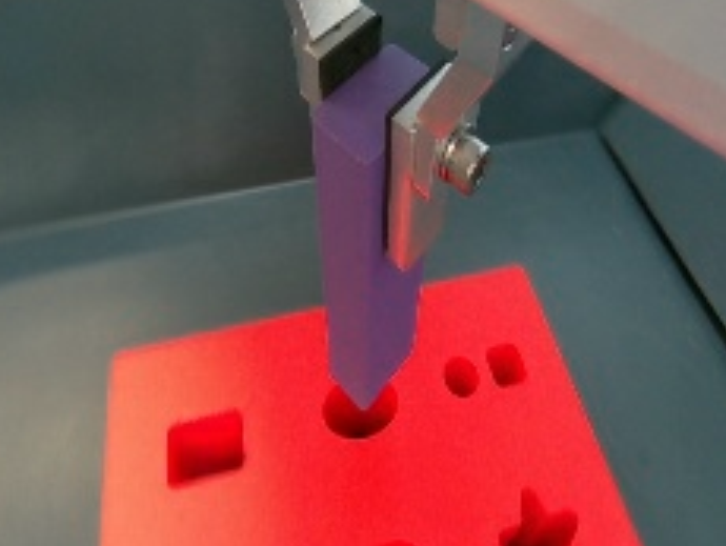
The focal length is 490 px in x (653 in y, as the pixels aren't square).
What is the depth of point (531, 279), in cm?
34.6
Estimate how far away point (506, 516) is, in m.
0.22
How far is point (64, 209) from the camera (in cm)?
35.4
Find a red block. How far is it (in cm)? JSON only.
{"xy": [465, 538], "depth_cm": 21.4}
